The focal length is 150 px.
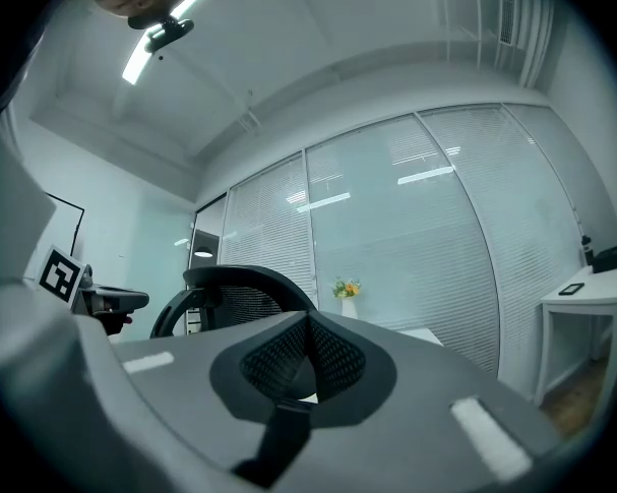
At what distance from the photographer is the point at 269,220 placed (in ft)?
4.327

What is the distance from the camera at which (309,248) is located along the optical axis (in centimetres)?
107.3

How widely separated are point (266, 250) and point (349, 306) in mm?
787

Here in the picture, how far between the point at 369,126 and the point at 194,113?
239.0 cm

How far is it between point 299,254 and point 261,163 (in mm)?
1209

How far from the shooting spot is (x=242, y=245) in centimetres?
141.2

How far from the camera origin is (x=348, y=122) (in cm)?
118.0

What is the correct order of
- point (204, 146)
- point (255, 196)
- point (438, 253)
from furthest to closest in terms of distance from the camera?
point (204, 146), point (255, 196), point (438, 253)

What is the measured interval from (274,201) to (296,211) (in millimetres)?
281

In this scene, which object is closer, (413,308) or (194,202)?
(413,308)

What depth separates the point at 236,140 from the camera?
2.107 meters

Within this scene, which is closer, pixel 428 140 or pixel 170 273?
pixel 428 140

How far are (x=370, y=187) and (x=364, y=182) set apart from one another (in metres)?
0.063

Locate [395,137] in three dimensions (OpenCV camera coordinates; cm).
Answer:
(69.3, -85.3, 94.9)

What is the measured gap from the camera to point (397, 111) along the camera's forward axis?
97.1cm

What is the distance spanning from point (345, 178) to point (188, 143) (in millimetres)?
2760

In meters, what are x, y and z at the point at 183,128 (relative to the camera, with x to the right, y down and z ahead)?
(-1.992, -1.833, 1.628)

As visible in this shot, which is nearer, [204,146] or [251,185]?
[251,185]

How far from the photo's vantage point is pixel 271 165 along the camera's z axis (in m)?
1.477

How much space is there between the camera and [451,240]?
683 millimetres

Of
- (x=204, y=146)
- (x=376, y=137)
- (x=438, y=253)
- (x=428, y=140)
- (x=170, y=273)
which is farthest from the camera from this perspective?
(x=204, y=146)

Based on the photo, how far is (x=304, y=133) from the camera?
1.391m

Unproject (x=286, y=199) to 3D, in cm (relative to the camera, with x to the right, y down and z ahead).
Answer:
(-19.5, -40.6, 128.9)
